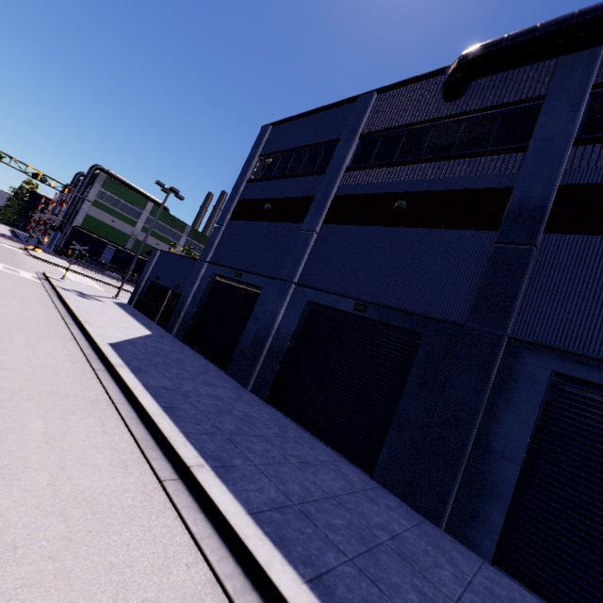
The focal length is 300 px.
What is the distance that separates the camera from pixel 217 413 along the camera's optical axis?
331 inches

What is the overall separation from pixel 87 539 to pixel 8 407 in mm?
3290

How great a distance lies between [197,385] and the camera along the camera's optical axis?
400 inches

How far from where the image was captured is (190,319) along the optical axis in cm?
1769

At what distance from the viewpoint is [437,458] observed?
7.57 m

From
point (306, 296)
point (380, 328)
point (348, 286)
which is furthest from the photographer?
point (306, 296)

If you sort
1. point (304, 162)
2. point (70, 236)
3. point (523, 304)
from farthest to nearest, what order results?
point (70, 236)
point (304, 162)
point (523, 304)

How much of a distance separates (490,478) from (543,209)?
22.9 ft

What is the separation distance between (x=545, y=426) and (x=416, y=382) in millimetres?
2927

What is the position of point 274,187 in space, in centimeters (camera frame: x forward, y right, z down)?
(1711, -152, -644)

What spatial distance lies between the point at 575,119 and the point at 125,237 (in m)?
59.5

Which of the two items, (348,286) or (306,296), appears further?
(306,296)

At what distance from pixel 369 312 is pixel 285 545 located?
7370mm

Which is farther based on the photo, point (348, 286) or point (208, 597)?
point (348, 286)

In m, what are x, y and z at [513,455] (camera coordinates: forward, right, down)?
(6.86, 4.84, 3.51)

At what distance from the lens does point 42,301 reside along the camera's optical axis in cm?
1408

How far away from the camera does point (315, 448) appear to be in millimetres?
8961

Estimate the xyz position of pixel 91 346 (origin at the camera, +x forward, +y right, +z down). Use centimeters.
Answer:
(1026, -713, 152)

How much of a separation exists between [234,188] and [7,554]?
19.5 m

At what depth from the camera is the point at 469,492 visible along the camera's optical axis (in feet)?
23.4

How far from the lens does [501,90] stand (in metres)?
10.4

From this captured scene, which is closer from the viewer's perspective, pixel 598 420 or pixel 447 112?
pixel 598 420

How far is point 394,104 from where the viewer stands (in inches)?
529
